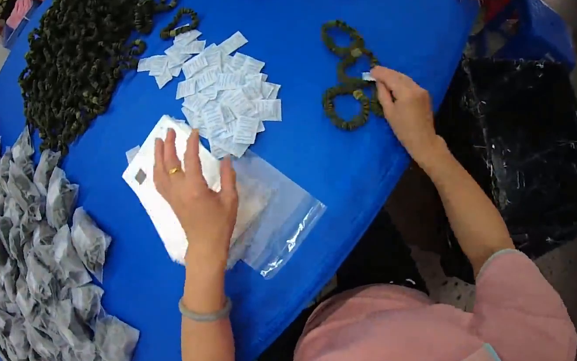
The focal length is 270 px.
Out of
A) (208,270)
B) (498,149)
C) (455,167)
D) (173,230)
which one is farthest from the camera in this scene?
(498,149)

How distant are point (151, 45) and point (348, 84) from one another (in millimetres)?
405

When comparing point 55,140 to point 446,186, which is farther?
point 55,140

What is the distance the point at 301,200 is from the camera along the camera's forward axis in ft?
1.262

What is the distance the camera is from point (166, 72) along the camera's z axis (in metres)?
0.440

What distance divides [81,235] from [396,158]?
1.847ft

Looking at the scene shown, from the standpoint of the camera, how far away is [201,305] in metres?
0.293

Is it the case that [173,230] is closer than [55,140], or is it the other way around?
[173,230]

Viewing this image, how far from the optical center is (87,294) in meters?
0.389

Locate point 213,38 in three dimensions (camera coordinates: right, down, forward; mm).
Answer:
(-138, -269, 445)

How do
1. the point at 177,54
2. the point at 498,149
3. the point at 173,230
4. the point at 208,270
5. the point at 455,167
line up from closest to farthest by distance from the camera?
the point at 208,270 → the point at 455,167 → the point at 173,230 → the point at 177,54 → the point at 498,149

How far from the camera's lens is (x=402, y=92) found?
33.2 cm

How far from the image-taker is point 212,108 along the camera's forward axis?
15.87 inches

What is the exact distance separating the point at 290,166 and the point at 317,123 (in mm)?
76

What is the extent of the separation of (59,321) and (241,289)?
1.372 ft

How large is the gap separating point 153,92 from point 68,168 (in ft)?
0.915

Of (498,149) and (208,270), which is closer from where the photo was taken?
(208,270)

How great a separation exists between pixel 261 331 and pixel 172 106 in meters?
0.408

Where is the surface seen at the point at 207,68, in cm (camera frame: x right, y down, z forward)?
(-13.7, -19.2, 41.9)

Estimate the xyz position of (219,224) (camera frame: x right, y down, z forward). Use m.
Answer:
(-0.076, 0.050, 0.290)

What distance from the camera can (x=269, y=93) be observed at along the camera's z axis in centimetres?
40.2

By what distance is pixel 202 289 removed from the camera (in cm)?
29.1

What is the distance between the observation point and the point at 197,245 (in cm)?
28.8
